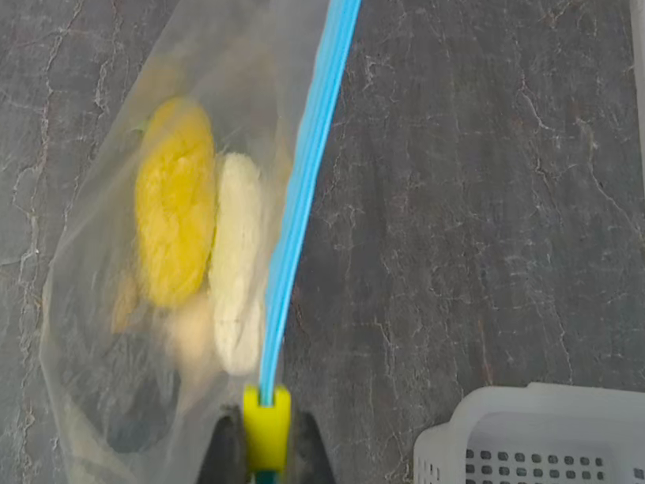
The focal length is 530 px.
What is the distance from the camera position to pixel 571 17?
1.964ft

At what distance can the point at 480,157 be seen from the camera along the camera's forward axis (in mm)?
522

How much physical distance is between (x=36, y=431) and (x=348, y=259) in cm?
25.3

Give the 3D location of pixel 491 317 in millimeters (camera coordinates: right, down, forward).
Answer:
(142, 56, 499)

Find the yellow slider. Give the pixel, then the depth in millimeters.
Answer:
(265, 423), 96 millimeters

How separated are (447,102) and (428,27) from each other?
0.075m

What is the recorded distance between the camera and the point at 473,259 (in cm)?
50.1

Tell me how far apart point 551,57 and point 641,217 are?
0.577ft

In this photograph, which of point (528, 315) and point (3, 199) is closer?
point (3, 199)

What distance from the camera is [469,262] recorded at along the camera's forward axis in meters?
0.499

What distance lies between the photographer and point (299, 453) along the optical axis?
88mm

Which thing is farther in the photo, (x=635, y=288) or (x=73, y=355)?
(x=635, y=288)

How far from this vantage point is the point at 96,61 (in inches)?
15.51

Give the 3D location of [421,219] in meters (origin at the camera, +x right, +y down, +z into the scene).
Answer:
(0.085, -0.022, 0.487)

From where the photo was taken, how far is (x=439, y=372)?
472mm

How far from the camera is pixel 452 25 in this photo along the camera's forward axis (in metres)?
0.535

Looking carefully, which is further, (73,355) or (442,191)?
(442,191)

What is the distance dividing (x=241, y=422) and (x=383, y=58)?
451 millimetres
